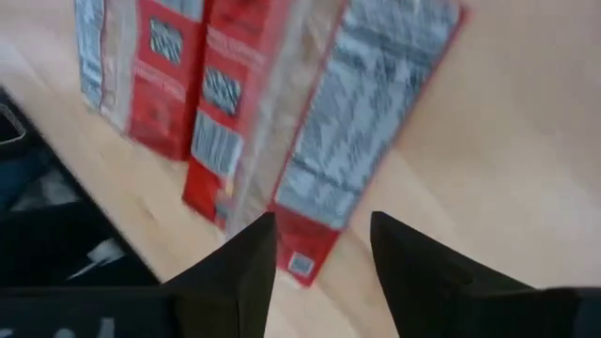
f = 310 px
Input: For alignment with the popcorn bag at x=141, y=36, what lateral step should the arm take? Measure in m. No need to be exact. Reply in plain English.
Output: The side offset from the fingertips to the popcorn bag at x=141, y=36 works out to 0.10 m to the left.
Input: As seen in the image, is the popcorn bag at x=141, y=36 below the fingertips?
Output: No.
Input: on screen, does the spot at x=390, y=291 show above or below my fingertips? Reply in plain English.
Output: In the photo, the spot at x=390, y=291 is below the fingertips.
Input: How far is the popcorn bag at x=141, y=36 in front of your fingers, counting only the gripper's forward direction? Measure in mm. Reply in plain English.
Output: The gripper's remaining advance to be level with the popcorn bag at x=141, y=36 is 85 mm.
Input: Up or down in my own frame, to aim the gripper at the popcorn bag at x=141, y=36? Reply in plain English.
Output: For pointing at the popcorn bag at x=141, y=36, the required vertical shift in the gripper's own frame is up.
